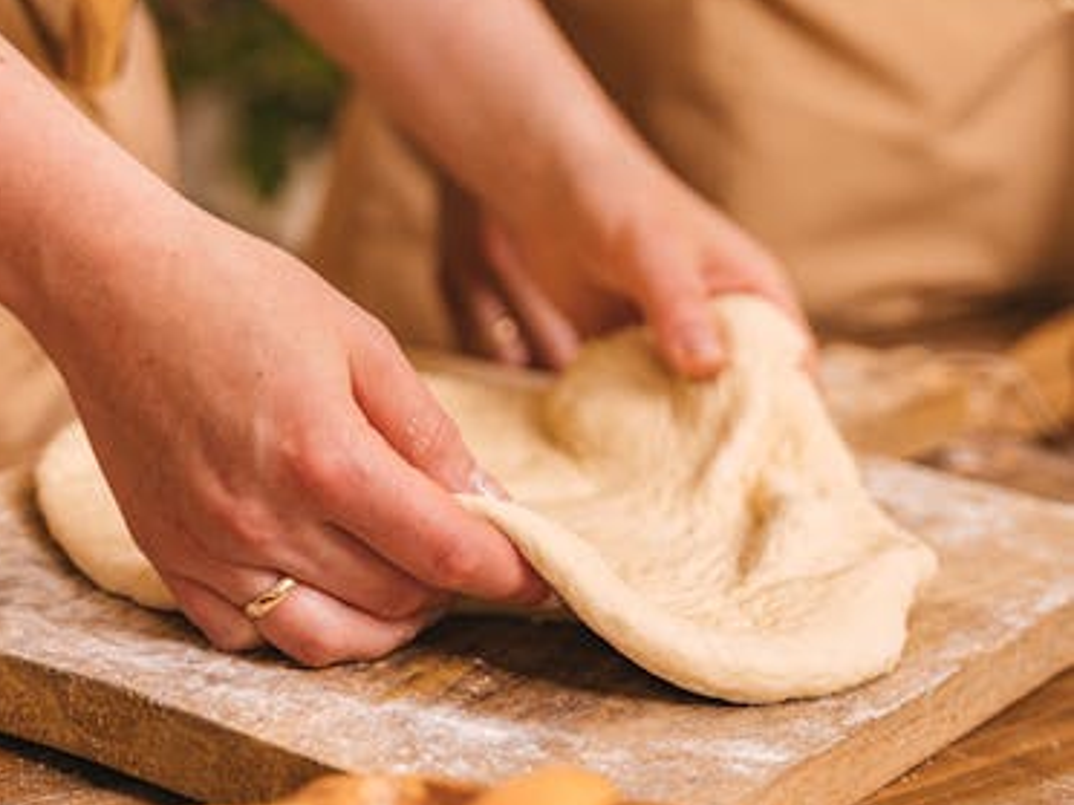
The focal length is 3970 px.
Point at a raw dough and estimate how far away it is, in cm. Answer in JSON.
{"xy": [645, 515], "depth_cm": 133.5}
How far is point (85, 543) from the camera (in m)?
1.27
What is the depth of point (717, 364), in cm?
139.2
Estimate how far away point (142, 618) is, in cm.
123.6
